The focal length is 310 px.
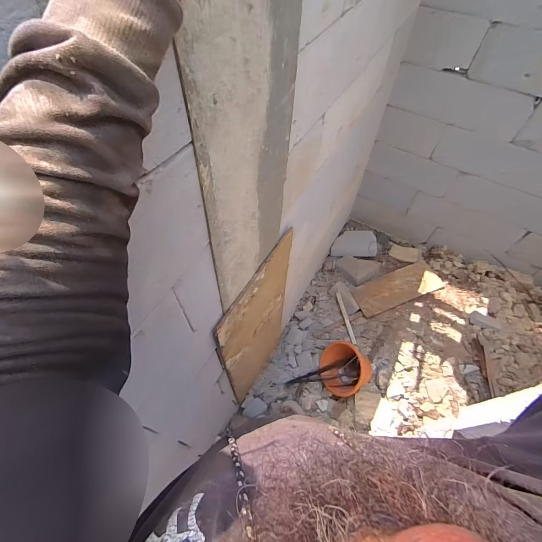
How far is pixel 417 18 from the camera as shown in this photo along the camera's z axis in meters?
1.317

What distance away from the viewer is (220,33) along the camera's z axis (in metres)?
0.344

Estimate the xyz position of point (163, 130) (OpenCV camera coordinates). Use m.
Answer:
(-0.119, -0.157, 0.341)

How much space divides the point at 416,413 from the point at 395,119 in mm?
1539

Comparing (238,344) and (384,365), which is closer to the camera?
(238,344)

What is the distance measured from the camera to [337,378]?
5.179ft

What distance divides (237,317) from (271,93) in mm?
546

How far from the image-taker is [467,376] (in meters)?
1.594

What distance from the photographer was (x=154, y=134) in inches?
13.22

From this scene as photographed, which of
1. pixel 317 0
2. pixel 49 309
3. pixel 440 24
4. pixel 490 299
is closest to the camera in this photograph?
pixel 49 309

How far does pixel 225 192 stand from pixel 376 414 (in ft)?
4.580

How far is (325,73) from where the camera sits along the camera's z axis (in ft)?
2.235

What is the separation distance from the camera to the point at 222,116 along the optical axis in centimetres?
40.8

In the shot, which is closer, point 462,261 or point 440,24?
point 440,24

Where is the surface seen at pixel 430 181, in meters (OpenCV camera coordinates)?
(0.944, -0.531, 1.810)

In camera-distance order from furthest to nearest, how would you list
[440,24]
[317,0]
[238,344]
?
[440,24] → [238,344] → [317,0]

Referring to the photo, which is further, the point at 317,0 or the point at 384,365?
the point at 384,365

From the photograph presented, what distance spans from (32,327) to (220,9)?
1.173 ft

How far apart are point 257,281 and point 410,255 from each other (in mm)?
1516

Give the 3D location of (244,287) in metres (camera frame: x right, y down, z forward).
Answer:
(-0.070, 0.044, 0.805)

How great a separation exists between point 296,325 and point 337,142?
43.57 inches

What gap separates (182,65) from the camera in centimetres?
31.9

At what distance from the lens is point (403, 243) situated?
7.247ft
